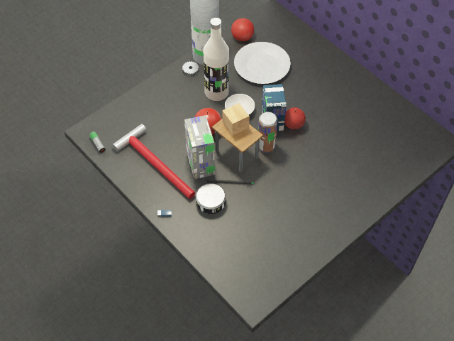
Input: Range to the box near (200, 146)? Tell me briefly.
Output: Roughly 6.4 ft from the viewpoint.
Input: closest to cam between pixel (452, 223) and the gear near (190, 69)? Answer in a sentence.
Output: The gear near (190, 69) is in front.
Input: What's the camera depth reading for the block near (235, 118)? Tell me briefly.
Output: Looks like 6.5 ft.
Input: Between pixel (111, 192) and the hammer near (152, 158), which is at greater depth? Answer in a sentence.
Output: Pixel (111, 192) is further away.
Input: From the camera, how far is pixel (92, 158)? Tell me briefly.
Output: Roughly 7.0 ft from the viewpoint.
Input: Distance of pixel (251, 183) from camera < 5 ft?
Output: No
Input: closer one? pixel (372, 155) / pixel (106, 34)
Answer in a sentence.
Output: Pixel (372, 155) is closer to the camera.
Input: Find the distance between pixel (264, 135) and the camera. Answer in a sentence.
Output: It's 6.8 ft away.
